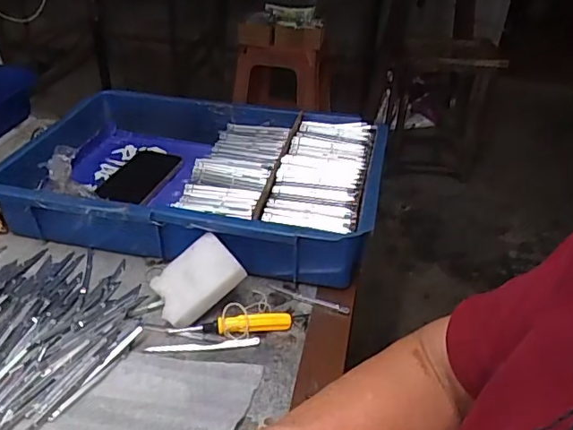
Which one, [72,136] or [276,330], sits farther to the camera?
[72,136]

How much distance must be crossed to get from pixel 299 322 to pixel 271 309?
0.109 ft

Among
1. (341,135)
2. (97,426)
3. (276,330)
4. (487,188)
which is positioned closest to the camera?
(97,426)

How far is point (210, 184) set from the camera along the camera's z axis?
2.000ft

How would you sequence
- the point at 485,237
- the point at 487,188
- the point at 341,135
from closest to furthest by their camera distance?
the point at 341,135
the point at 485,237
the point at 487,188

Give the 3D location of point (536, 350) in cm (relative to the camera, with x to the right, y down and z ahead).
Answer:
(11.6, 6.3, 25.3)

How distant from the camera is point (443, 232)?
5.075 feet

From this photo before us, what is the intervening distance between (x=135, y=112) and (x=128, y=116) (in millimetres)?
16

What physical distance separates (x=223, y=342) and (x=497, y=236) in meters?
1.216

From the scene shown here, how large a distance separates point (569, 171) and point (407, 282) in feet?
2.422

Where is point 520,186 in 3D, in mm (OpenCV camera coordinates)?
(757, -91, 1758)

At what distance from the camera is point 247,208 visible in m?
0.582

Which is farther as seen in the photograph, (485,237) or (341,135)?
(485,237)

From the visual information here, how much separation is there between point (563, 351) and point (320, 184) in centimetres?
37.0

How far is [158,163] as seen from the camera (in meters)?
0.730

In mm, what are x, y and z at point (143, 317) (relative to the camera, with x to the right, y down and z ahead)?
(-139, 99, 508)

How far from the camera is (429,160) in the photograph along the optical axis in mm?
1831

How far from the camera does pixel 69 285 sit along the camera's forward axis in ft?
1.763

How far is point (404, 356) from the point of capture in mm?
357

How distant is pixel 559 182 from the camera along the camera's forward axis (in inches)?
69.12

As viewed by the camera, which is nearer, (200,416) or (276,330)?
(200,416)

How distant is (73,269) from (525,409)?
467 millimetres

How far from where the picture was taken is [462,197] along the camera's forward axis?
1.664 metres
